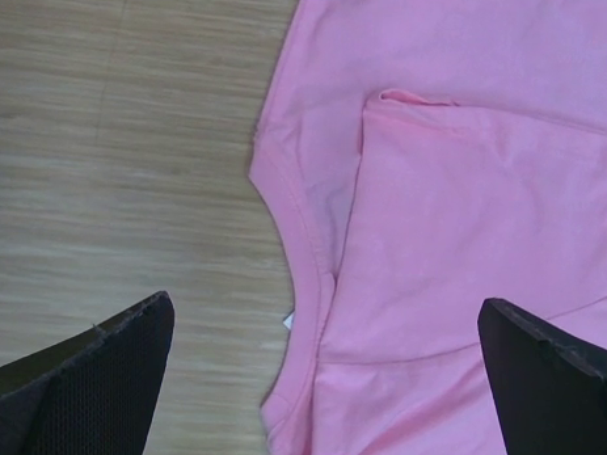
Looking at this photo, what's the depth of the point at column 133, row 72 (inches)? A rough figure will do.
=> The camera is 12 in from the point at column 133, row 72.
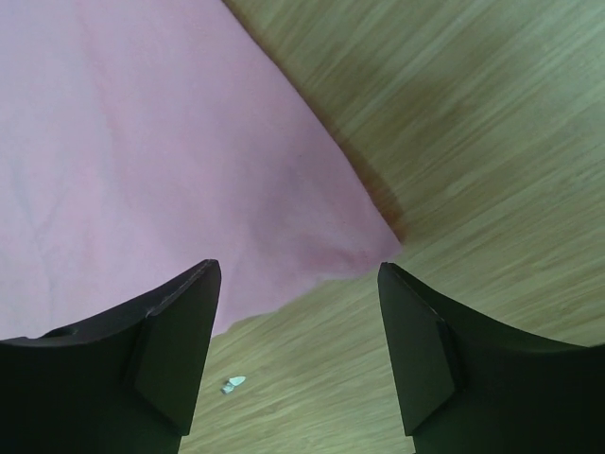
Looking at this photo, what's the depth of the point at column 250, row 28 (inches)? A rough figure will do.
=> The camera is 6 in from the point at column 250, row 28.
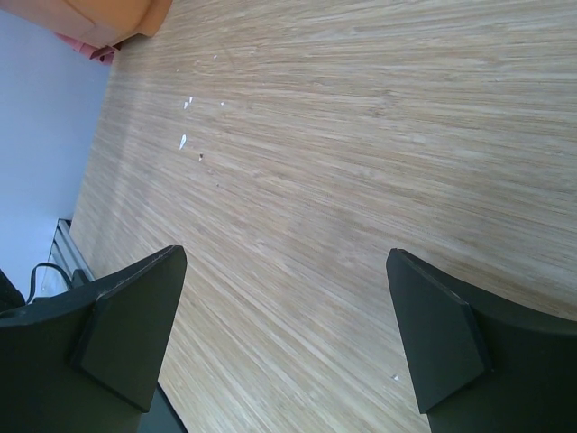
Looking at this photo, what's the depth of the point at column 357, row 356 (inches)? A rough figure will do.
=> The camera is 7 in from the point at column 357, row 356.
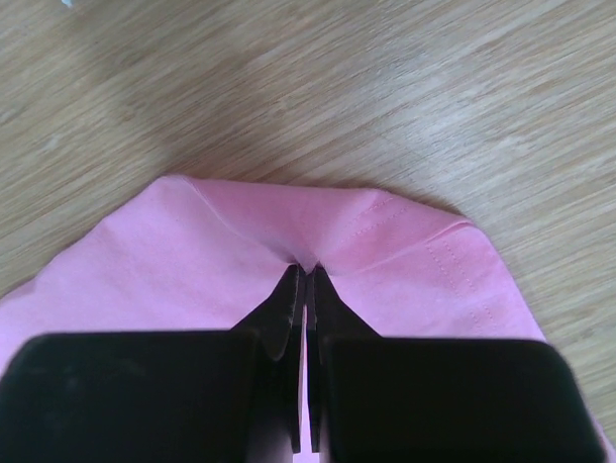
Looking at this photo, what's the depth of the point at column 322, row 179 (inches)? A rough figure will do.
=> The camera is 6 in from the point at column 322, row 179.
